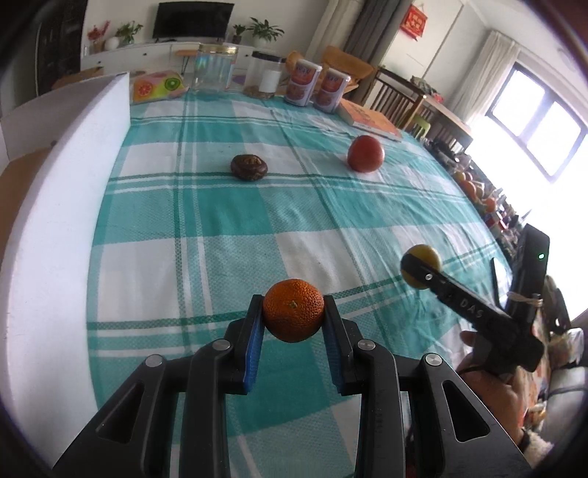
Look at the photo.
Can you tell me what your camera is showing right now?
A round orange fruit is held between two black gripper fingers above a teal striped surface, with a few other round fruits, some containers and a bright window further back.
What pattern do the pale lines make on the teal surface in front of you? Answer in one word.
Stripes
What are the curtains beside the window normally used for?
Blocking light and giving privacy
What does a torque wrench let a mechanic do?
It lets them tighten a bolt to a chosen torque.
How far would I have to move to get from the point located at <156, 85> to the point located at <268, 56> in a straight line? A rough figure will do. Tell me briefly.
250 millimetres
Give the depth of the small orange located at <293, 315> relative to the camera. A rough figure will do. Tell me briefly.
Around 99 millimetres.
